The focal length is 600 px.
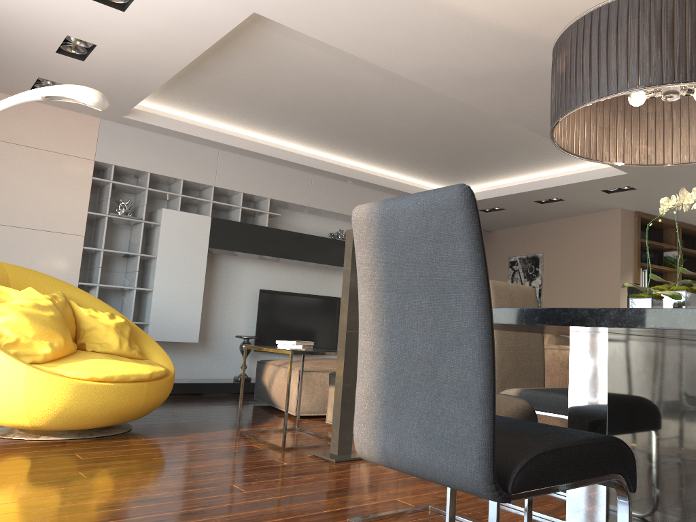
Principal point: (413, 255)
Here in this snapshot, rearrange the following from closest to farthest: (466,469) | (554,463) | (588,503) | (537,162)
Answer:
(466,469)
(554,463)
(588,503)
(537,162)

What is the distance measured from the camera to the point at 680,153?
7.40 feet

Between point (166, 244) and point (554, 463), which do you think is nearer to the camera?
point (554, 463)

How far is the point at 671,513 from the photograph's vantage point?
5.79 ft

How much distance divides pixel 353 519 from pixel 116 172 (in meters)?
4.90

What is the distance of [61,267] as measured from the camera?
521 cm

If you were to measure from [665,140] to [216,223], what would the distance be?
4991 mm

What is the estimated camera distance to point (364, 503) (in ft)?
7.95

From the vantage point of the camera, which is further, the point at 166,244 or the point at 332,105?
the point at 166,244

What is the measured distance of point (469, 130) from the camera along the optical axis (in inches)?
228

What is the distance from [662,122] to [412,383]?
132 centimetres

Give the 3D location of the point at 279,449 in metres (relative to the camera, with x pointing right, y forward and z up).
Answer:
(-0.76, 3.40, -1.11)

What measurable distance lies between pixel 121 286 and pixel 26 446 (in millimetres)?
2627

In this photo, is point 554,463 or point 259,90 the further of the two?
point 259,90

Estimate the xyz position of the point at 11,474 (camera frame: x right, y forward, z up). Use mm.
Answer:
(-1712, 2541, -934)

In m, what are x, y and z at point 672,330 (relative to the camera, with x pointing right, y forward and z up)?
(0.51, 1.17, -0.15)

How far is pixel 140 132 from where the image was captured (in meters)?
5.72

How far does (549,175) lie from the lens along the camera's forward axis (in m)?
7.17

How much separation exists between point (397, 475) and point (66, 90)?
95.2 inches

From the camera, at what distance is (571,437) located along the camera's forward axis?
1.25 meters

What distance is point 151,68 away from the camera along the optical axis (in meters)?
4.36

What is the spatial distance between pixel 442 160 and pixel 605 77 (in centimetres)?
507

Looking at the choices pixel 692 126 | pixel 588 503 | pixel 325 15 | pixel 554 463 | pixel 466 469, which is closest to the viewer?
pixel 466 469
